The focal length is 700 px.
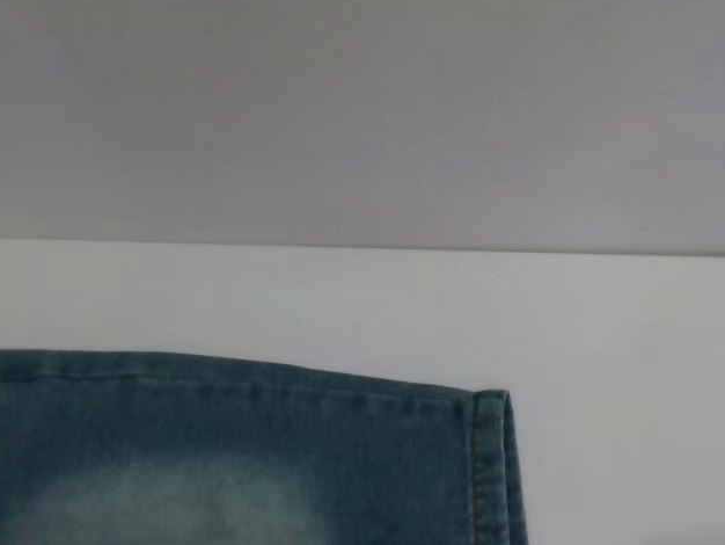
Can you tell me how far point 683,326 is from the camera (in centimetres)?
46.0

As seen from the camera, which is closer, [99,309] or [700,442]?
[700,442]

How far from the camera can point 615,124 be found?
1.257 ft

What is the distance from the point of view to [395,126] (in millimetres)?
412

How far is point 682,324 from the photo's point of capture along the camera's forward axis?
18.17 inches

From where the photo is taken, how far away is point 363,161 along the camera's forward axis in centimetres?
44.1

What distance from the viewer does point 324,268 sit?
52.8 centimetres

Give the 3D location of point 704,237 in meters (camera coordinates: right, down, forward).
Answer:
(0.220, -0.023, 0.454)

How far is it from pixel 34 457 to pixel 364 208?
0.260 meters

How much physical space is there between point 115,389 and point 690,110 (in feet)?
1.267

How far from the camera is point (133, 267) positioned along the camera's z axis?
551 millimetres

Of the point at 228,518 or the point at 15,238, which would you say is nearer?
the point at 228,518

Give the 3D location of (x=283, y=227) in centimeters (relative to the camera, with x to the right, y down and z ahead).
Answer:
(-5.8, -3.2, 50.9)

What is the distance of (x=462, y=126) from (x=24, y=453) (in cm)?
33.4

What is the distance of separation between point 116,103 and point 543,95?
257mm

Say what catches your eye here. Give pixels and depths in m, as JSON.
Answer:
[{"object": "pale wall", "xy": [363, 110], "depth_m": 0.408}]

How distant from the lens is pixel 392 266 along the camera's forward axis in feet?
1.707
